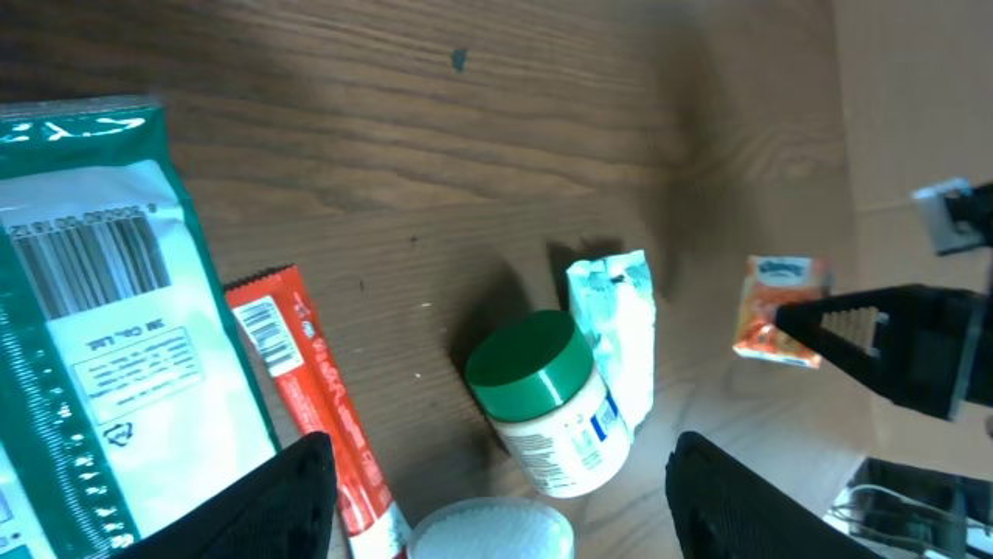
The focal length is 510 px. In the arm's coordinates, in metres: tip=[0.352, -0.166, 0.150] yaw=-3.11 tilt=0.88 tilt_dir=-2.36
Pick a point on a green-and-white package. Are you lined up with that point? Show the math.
Green-and-white package: at (135, 427)
Spot straight below the gripper: (258, 386)
Gap right in the image: about -0.041 m
Gap up in the image: about -0.011 m
Image right, in the arm's axes = (cos(yaw), sin(yaw)) = (cos(-3.11), sin(-3.11)) = (-1.000, -0.032)
Image up, in the arm's axes = (-sin(yaw), cos(yaw)) = (0.032, -1.000)
Move = gap right * image right + gap up * image up = -0.041 * (-1.000, -0.032) + (-0.011) * (0.032, -1.000) = (0.041, 0.012) m
Goal = tip + move = (0.352, -0.166) + (0.041, 0.012) = (0.393, -0.154) m
Length of the move = sqrt(0.041^2 + 0.012^2) = 0.043 m
Lined up (within 0.02 m)? 0.043 >= 0.02, so no
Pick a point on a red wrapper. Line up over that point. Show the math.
Red wrapper: at (270, 302)
Spot straight below the gripper: (258, 386)
Gap right in the image: about 0.004 m
Gap up in the image: about 0.035 m
Image right, in the arm's axes = (cos(yaw), sin(yaw)) = (cos(-3.11), sin(-3.11)) = (-1.000, -0.032)
Image up, in the arm's axes = (-sin(yaw), cos(yaw)) = (0.032, -1.000)
Move = gap right * image right + gap up * image up = 0.004 * (-1.000, -0.032) + 0.035 * (0.032, -1.000) = (-0.003, -0.035) m
Goal = tip + move = (0.352, -0.166) + (-0.003, -0.035) = (0.349, -0.201) m
Length of the move = sqrt((-0.003)^2 + (-0.035)^2) = 0.035 m
Lined up before the move (within 0.02 m)? 0.035 >= 0.02, so no
